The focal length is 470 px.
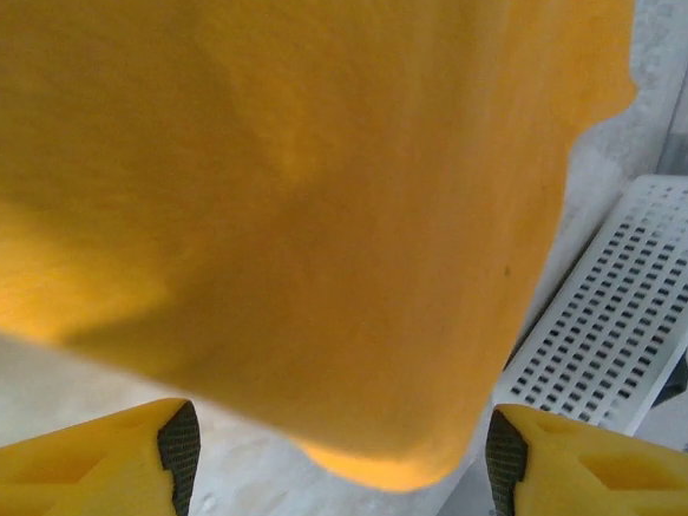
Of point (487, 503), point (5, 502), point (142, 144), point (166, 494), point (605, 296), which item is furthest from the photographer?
point (487, 503)

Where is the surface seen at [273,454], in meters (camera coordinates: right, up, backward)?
(-0.029, -0.081, -0.191)

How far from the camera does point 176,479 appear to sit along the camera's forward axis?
0.270 feet

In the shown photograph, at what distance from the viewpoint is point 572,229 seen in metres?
0.39

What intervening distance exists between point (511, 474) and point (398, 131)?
0.11 metres

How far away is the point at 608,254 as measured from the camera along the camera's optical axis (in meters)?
0.43

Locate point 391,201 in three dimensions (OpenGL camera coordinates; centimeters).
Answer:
(1.7, 2.0, -16.7)

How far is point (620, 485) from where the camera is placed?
0.237ft

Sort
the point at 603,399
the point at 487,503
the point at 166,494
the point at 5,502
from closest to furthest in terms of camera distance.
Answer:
the point at 5,502 → the point at 166,494 → the point at 603,399 → the point at 487,503

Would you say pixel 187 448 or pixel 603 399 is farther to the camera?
pixel 603 399

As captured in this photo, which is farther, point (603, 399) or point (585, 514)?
point (603, 399)

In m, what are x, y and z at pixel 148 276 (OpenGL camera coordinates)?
(-0.048, -0.005, -0.112)

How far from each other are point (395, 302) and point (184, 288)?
8.4cm

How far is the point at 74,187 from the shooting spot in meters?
0.09

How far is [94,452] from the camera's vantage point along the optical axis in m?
0.07

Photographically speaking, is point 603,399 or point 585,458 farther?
point 603,399

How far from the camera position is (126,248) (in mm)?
104

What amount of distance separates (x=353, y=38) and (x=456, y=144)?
7.1cm

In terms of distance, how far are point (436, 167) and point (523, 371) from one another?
298 mm

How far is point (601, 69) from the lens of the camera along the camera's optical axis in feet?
0.80

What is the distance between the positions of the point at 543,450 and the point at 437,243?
127mm

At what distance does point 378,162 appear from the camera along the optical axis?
15.6 centimetres

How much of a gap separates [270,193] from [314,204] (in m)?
0.02
